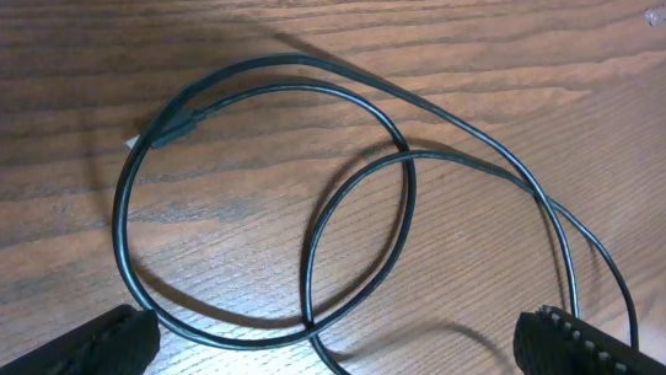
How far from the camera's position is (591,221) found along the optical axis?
0.980 ft

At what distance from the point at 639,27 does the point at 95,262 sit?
43.4 centimetres

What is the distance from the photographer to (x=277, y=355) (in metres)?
0.189

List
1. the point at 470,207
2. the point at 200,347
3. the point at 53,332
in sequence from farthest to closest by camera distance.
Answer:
the point at 470,207, the point at 200,347, the point at 53,332

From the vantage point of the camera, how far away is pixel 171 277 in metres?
0.171

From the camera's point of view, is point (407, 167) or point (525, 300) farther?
point (525, 300)

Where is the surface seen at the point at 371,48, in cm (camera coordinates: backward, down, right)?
(-21.8, -7.6, 2.1)

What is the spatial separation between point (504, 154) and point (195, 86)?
0.617 feet

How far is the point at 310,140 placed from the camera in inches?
7.89

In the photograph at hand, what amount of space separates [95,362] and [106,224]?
3.76 inches

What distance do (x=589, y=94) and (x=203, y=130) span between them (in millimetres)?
287

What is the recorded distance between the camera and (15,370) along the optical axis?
0.064m

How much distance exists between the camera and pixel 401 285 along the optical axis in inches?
8.72

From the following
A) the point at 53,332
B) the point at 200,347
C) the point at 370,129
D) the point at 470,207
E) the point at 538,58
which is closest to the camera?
the point at 53,332

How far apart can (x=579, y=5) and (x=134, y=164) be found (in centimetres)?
32.9

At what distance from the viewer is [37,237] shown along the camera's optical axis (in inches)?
5.95

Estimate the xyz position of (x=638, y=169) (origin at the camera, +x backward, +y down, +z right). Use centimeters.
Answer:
(-32.8, -1.6, 25.7)

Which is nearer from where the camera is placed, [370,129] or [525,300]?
[370,129]

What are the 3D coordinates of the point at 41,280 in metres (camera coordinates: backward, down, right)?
(-0.151, 0.035, -0.110)

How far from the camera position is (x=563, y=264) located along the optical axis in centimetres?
28.2

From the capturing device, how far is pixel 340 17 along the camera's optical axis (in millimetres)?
210

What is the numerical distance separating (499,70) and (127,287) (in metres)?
0.246

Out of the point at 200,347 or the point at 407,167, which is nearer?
the point at 200,347
